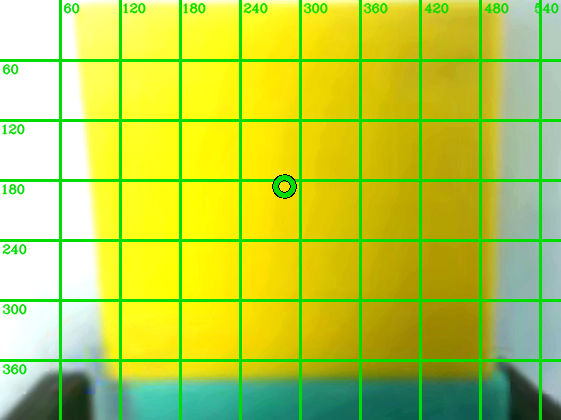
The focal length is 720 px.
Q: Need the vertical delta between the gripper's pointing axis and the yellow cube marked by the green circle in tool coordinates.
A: Up: 1.8 inches.
